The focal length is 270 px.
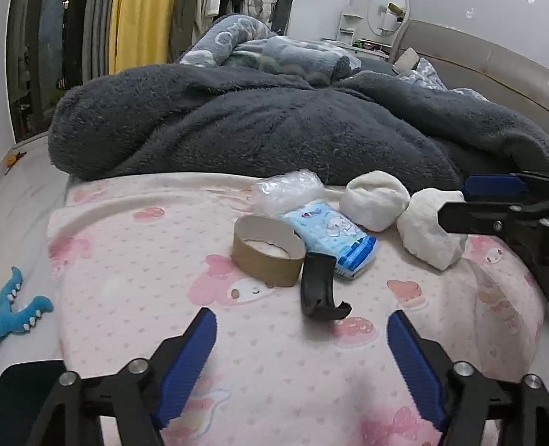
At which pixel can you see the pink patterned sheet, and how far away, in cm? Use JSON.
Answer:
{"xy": [294, 390], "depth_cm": 11.7}

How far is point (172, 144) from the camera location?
0.254 m

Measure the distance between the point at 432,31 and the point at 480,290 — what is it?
216.6 centimetres

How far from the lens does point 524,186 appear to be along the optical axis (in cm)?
15.1

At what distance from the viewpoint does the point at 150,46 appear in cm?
141.6

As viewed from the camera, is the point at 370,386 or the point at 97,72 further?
the point at 97,72

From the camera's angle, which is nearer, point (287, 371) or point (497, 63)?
point (287, 371)

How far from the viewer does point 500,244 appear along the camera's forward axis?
0.243 meters

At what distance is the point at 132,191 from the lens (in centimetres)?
23.9

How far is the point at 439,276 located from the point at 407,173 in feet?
0.456

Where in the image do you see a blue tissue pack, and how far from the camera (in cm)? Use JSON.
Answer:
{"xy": [334, 233], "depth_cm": 19.7}

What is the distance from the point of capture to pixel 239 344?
0.443ft

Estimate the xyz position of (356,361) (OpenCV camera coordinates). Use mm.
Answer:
(44, 76, 131)

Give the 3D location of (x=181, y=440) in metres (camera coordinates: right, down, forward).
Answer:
(-0.048, 0.101, 0.093)

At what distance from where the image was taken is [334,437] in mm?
98

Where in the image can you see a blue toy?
(2, 324)

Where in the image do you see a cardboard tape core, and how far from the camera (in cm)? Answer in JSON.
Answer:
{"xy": [267, 251], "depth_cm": 17.5}

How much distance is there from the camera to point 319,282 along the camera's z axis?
6.42 inches

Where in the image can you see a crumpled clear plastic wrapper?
(287, 191)

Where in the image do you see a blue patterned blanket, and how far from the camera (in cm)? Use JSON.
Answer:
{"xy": [267, 49], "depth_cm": 51.8}

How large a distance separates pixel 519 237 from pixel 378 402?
0.362 feet

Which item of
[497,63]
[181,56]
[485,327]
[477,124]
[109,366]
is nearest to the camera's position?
[109,366]

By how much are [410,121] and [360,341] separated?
0.341m
